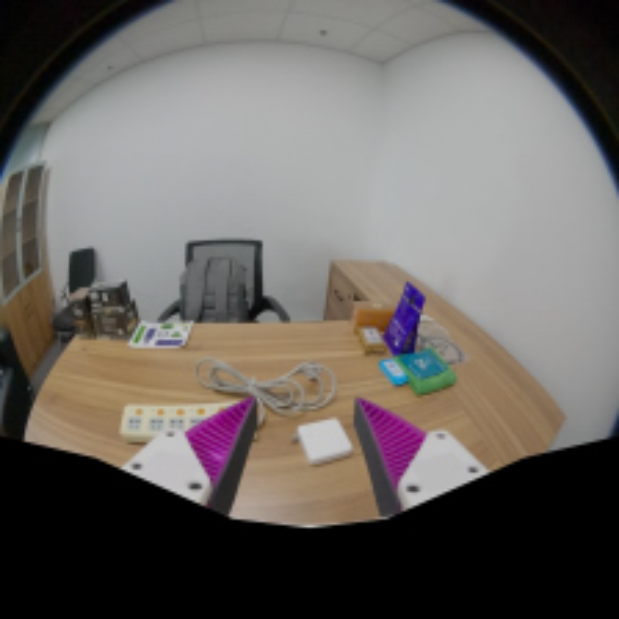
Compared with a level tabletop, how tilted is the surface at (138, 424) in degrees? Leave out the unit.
1
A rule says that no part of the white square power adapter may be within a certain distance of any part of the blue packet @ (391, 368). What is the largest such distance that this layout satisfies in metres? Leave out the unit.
0.20
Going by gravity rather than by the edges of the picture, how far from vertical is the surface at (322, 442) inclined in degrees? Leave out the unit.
89
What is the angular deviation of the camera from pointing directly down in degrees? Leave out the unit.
63
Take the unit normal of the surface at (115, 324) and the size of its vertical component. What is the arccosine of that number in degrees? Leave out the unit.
87
